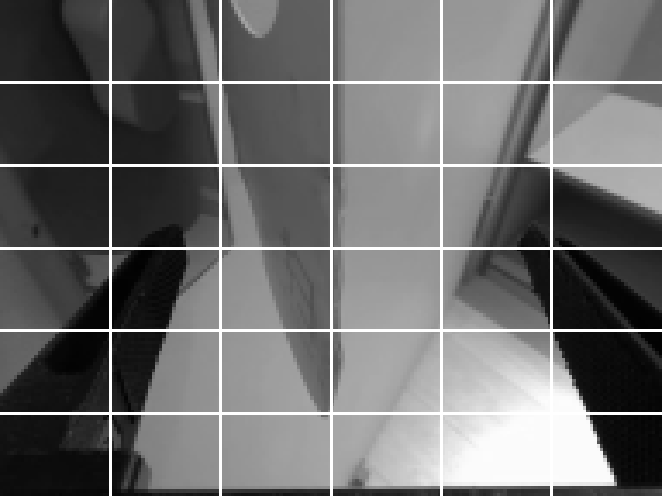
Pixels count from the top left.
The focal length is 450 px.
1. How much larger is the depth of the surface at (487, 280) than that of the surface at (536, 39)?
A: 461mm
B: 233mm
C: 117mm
A
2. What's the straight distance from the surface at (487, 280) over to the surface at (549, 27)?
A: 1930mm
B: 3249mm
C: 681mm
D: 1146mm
C
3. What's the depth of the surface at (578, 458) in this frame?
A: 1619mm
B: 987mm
B
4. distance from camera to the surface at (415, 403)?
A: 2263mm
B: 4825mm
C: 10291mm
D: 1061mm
D
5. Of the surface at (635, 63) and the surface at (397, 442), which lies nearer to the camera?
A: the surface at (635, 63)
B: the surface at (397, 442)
B
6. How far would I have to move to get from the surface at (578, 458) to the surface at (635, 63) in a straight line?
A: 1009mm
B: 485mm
A
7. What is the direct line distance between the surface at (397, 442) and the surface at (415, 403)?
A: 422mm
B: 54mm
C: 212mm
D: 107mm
D
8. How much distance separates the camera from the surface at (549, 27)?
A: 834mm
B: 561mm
A
